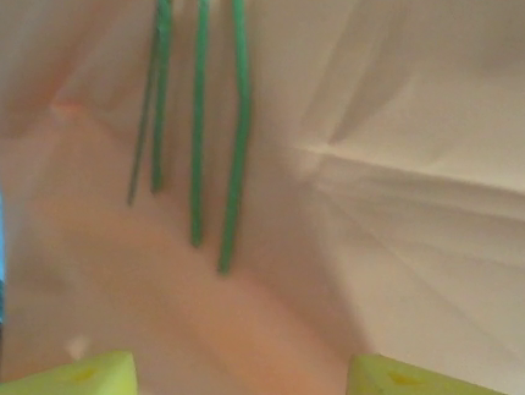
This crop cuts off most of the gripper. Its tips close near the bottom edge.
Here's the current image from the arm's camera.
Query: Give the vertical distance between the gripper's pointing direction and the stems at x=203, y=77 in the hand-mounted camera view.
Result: 0.023m up
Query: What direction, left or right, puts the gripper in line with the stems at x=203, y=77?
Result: left
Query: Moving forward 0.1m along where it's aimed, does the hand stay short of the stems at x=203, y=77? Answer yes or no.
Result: yes
